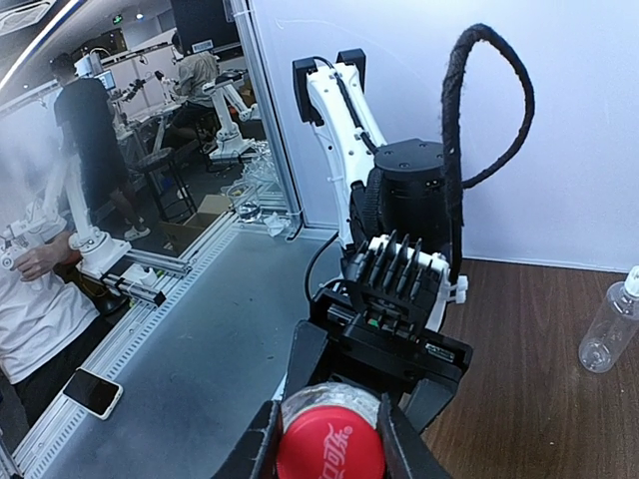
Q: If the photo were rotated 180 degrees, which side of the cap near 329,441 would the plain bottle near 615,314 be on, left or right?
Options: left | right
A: left
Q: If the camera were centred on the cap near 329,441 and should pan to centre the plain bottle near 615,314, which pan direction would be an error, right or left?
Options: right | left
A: left
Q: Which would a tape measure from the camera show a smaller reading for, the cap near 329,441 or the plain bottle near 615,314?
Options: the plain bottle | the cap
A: the cap
